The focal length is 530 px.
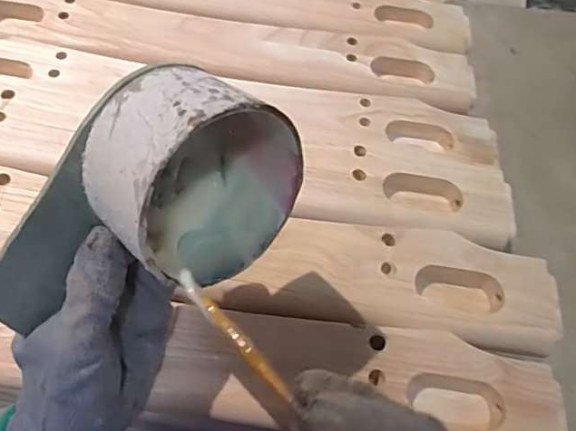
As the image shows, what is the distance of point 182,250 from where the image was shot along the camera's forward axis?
0.782 ft

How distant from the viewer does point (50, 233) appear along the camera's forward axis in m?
0.211

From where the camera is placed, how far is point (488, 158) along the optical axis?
47.0 cm

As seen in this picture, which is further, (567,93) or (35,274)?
(567,93)

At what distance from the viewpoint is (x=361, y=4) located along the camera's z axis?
1.797 ft

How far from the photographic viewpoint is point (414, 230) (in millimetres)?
379

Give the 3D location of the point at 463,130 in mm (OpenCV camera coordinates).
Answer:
(148, -72, 478)

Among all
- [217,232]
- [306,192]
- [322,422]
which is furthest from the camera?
[306,192]

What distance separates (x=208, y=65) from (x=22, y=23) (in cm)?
17.9

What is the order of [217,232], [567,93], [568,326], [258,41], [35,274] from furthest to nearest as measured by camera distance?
1. [567,93]
2. [568,326]
3. [258,41]
4. [217,232]
5. [35,274]

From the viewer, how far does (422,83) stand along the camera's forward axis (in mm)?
505

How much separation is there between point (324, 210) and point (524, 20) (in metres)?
0.557

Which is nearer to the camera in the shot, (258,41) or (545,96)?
(258,41)

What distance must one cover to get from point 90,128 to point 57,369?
0.105 meters

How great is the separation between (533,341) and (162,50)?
37.4cm

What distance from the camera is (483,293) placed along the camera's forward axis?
38.6 centimetres

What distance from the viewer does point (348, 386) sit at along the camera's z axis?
0.597ft

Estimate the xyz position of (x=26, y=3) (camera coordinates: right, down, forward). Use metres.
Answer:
(-0.246, -0.201, 0.477)

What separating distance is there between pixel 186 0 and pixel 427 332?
14.77 inches

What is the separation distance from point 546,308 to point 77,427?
11.86 inches

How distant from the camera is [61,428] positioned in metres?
0.227

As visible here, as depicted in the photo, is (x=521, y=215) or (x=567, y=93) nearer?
(x=521, y=215)

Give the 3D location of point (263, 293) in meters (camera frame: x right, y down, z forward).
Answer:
(-0.017, 0.051, 0.340)
